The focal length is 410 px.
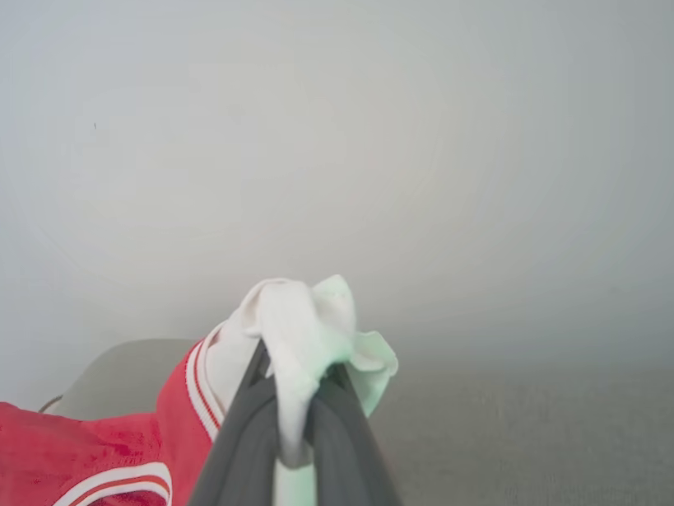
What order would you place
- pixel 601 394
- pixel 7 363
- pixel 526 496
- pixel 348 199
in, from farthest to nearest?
pixel 7 363 > pixel 348 199 > pixel 601 394 > pixel 526 496

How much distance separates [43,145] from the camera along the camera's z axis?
1.950ft

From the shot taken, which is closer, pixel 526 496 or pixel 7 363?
pixel 526 496

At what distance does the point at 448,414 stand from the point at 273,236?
1.085 feet

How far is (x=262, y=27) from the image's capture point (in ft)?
1.39

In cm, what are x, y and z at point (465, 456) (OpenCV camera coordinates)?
(12.5, 19.9, 41.1)

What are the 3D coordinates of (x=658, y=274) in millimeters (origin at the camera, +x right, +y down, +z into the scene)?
(377, 26, 513)

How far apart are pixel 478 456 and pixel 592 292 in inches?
10.91

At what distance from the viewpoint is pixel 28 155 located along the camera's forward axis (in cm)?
61.3

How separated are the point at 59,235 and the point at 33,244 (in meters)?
0.05

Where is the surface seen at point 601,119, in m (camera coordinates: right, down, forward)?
(0.255, -0.129, 0.419)

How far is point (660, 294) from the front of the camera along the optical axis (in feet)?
1.74

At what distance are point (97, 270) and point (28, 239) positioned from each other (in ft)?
0.41

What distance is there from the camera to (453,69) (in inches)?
16.34

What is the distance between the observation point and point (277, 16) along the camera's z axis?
414 mm

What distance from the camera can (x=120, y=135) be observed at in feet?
1.81

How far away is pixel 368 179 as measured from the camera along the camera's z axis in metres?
0.52

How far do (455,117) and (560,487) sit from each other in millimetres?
363

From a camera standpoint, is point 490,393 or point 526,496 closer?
point 526,496

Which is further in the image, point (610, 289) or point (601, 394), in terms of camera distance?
point (610, 289)

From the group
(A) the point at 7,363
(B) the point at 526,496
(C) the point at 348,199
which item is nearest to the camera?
(B) the point at 526,496

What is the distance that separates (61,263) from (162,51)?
44.9 centimetres

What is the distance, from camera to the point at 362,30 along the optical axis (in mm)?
408
